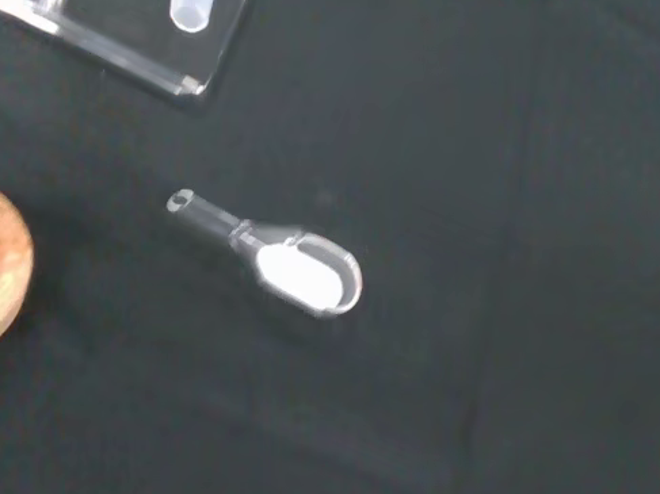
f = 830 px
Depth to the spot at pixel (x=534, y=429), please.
Roughly 46.3 centimetres.
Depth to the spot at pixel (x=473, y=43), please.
Roughly 56.0 centimetres.
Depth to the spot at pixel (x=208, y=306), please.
Roughly 40.9 centimetres.
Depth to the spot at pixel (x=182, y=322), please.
Roughly 40.0 centimetres.
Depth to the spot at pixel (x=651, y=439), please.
Roughly 49.5 centimetres.
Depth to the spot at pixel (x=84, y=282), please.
Roughly 38.8 centimetres.
